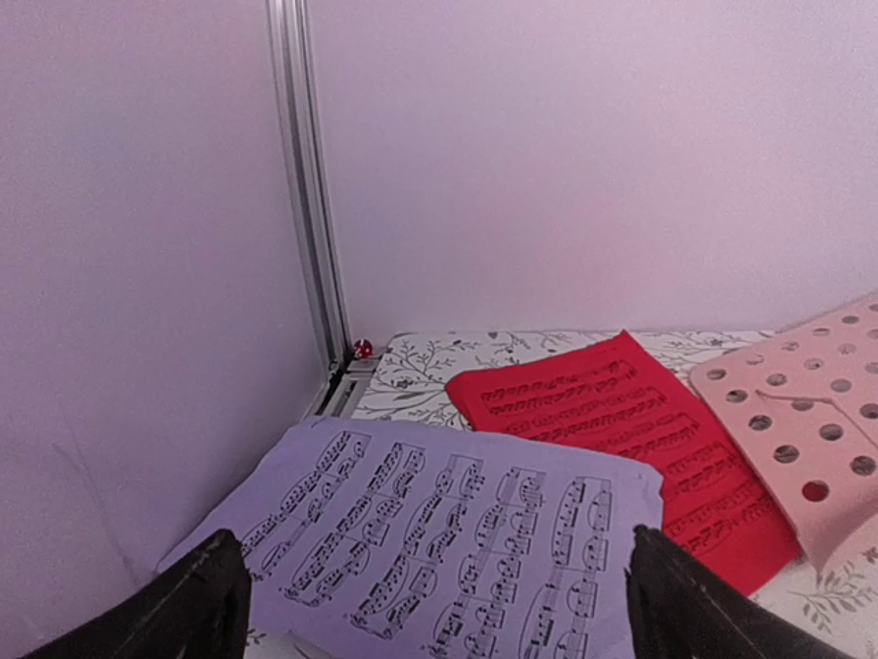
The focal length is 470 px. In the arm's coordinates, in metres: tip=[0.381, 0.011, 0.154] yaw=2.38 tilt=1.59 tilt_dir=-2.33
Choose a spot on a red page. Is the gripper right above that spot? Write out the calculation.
Red page: pixel (605, 397)
Going straight down, the gripper lands: below the image
Gap right in the image ~ 0.136 m
Gap up in the image ~ 0.263 m
Image right, in the arm's axes = (cos(yaw), sin(yaw)) = (cos(2.38), sin(2.38)) = (-0.724, 0.690)
Image up, in the arm's axes = (-sin(yaw), cos(yaw)) = (-0.690, -0.724)
Move = gap right * image right + gap up * image up = 0.136 * (-0.724, 0.690) + 0.263 * (-0.690, -0.724) = (-0.280, -0.097) m
Goal = tip + move = (0.381, 0.011) + (-0.280, -0.097) = (0.101, -0.086) m
Length of the move = sqrt((-0.280)**2 + (-0.097)**2) = 0.296 m
Lined up (within 0.02 m)? 0.296 >= 0.02, so no
